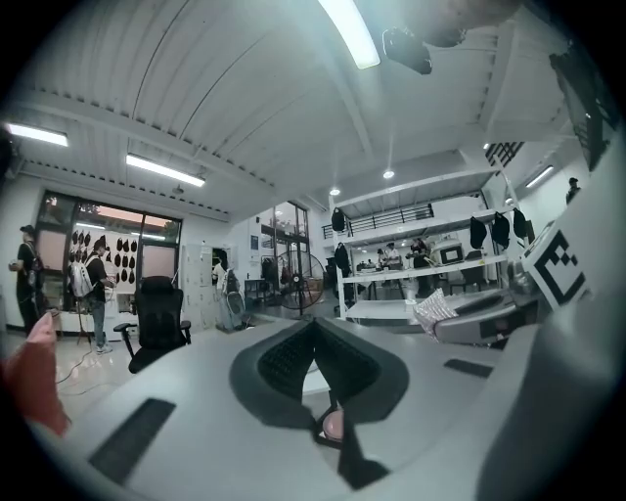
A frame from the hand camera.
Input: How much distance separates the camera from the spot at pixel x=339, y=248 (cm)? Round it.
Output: Around 152 centimeters.
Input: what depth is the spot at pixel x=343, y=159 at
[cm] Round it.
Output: Around 218 centimeters.
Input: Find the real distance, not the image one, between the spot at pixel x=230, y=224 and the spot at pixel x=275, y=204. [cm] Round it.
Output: Around 164 centimeters.
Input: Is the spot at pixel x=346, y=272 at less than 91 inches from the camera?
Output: Yep.
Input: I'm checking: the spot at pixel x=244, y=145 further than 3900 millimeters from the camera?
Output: Nope.
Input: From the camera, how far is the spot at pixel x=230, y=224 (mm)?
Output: Around 3754 millimeters.
